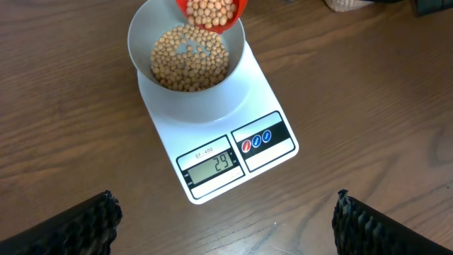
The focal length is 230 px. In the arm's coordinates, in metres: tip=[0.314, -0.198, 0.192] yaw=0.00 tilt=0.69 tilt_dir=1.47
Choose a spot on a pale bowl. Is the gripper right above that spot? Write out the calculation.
Pale bowl: at (142, 29)
Spot straight below the gripper: (213, 191)
Error right in the image ≈ -0.083 m
Error up in the image ≈ 0.169 m
Image right, in the arm's axes = (cos(yaw), sin(yaw)) = (cos(0.00), sin(0.00)) = (1.000, 0.000)
Image up, in the arm's axes = (-sin(yaw), cos(yaw)) = (0.000, 1.000)
Move = error right * image right + error up * image up = -0.083 * (1.000, 0.000) + 0.169 * (0.000, 1.000) = (-0.083, 0.169) m
New position = tip + move = (0.314, -0.198) + (-0.083, 0.169) = (0.231, -0.029) m
Length of the move = sqrt((-0.083)^2 + 0.169^2) = 0.188 m
Lined up (within 0.02 m)? 0.188 >= 0.02, so no
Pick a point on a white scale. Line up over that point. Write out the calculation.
White scale: at (276, 159)
Spot straight below the gripper: (213, 191)
Error right in the image ≈ 0.078 m
Error up in the image ≈ 0.038 m
Image right, in the arm's axes = (cos(yaw), sin(yaw)) = (cos(0.00), sin(0.00)) = (1.000, 0.000)
Image up, in the arm's axes = (-sin(yaw), cos(yaw)) = (0.000, 1.000)
Move = error right * image right + error up * image up = 0.078 * (1.000, 0.000) + 0.038 * (0.000, 1.000) = (0.078, 0.038) m
New position = tip + move = (0.314, -0.198) + (0.078, 0.038) = (0.392, -0.160) m
Length of the move = sqrt(0.078^2 + 0.038^2) = 0.087 m
Lined up before moving (within 0.02 m)? 0.087 >= 0.02, so no
